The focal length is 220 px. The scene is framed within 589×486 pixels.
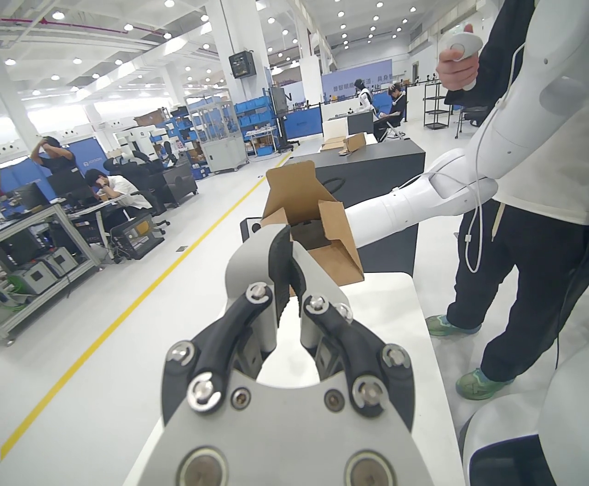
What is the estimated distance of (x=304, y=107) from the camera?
6.210 m

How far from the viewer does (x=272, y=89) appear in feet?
19.104

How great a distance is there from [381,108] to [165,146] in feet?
14.128

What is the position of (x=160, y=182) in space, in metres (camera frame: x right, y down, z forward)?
(-2.313, -1.170, 3.944)

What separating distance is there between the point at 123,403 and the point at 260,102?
668.0 centimetres

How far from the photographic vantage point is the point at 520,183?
493 millimetres

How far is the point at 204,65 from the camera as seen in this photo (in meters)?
6.192

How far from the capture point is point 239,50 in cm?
537.6

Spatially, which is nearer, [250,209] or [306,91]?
[250,209]

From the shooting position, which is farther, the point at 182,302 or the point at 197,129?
the point at 197,129

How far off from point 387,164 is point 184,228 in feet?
9.826

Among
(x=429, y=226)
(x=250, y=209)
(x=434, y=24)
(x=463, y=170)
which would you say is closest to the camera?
(x=463, y=170)

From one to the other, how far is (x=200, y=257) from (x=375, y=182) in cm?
198.5

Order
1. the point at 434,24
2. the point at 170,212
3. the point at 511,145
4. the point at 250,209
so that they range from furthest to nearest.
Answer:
the point at 434,24
the point at 170,212
the point at 250,209
the point at 511,145

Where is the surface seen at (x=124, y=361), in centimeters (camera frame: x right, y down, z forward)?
(-112.0, 79.3, 144.9)

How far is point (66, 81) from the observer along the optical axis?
4742 mm

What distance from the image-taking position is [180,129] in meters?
5.865

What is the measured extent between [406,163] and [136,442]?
1.889 metres

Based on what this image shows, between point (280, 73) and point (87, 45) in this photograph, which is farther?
point (280, 73)

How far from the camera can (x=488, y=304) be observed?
963mm

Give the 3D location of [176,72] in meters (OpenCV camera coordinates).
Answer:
(-3.197, -5.005, 6.025)

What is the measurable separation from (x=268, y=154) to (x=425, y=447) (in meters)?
6.846

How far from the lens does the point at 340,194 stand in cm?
113.7
